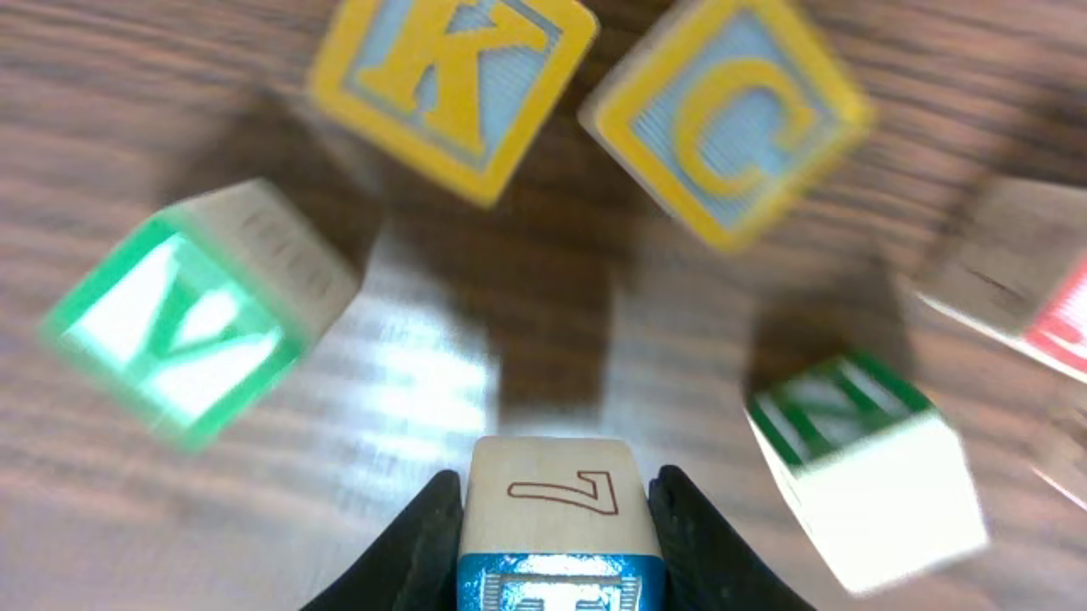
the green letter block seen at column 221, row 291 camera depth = 0.084m
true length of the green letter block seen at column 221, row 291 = 0.042m
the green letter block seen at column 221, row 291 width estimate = 0.030m
